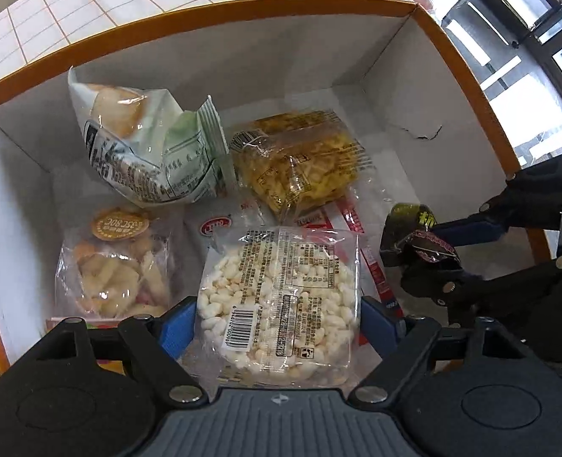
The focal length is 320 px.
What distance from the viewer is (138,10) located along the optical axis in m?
0.25

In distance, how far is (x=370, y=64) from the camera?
252 millimetres

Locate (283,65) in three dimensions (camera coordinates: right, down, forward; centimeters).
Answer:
(0.2, -12.4, 21.8)

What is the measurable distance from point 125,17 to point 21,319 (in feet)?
0.99

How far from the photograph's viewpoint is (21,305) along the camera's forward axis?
0.355 ft

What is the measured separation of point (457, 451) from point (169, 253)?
0.498ft

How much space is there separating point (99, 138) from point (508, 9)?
2.04 meters

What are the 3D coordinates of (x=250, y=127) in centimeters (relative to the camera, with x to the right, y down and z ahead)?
(-2.1, -7.0, 21.2)

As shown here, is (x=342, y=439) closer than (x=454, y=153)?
Yes

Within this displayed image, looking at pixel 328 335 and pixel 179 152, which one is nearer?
pixel 328 335

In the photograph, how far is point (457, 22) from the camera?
4.535 feet

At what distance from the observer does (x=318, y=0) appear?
6.24 inches

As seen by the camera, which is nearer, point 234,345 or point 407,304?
point 234,345

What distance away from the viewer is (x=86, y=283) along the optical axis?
5.16 inches

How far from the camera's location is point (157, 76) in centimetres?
17.3

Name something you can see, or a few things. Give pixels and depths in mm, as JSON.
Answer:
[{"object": "grid-pattern tablecloth", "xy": [66, 12], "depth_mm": 233}, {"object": "small dark wrapped snack", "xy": [422, 241], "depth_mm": 177}, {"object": "white puffed-rice cake", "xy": [278, 304], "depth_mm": 131}, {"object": "orange-rimmed white cardboard box", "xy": [193, 16], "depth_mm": 138}, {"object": "mixed-cracker packet", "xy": [117, 266], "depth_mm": 137}, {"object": "yellow noodle-snack packet", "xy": [303, 160], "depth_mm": 210}]

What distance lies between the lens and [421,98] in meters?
0.22

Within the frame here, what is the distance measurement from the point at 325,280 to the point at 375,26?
19.5 cm
